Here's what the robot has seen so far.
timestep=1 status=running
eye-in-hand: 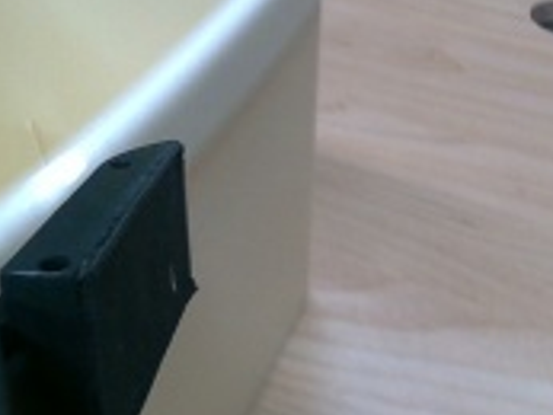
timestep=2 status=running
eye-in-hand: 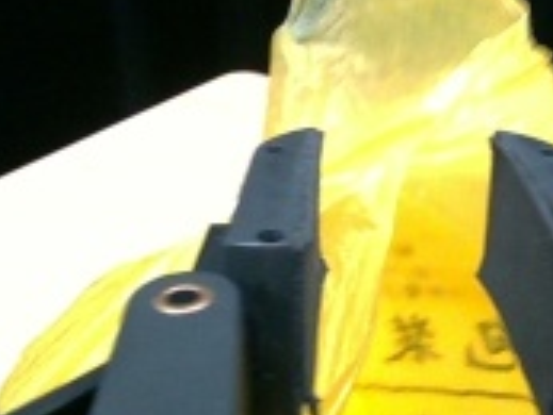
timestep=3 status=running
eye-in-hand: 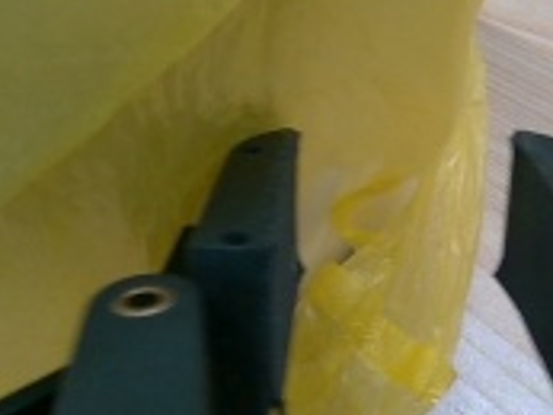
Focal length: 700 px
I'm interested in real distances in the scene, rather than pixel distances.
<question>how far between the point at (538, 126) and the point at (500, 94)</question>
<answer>Approximately 0.7 inches</answer>
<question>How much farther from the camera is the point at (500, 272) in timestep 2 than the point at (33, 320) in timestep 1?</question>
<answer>1.2 inches</answer>
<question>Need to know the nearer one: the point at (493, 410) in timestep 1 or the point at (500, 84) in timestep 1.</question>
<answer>The point at (493, 410) in timestep 1</answer>
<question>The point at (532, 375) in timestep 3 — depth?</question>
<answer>Approximately 6.6 inches</answer>
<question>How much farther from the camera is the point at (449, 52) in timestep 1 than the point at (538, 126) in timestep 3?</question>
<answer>7.2 inches</answer>
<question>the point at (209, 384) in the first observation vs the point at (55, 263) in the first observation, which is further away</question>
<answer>The point at (209, 384) in the first observation</answer>
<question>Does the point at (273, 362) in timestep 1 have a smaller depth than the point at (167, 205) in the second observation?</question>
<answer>Yes</answer>
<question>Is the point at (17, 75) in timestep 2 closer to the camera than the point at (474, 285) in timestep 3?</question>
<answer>No</answer>
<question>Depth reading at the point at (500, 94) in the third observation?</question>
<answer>Approximately 8.7 inches</answer>
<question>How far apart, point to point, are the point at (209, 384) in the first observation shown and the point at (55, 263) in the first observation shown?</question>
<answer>Approximately 5.7 inches</answer>
